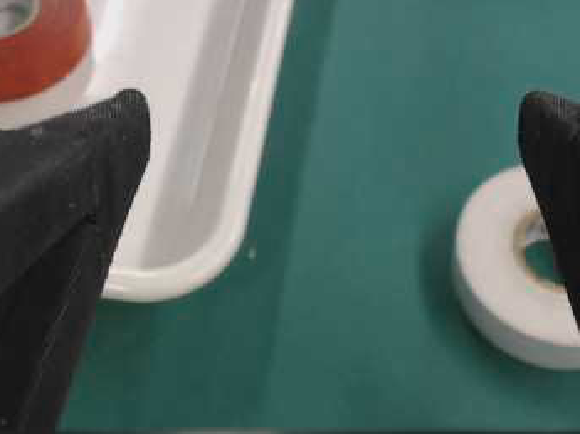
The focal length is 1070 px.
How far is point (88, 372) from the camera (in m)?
0.37
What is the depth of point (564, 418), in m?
0.36
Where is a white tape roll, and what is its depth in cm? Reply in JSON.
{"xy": [523, 313], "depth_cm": 36.9}
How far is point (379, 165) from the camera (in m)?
0.43
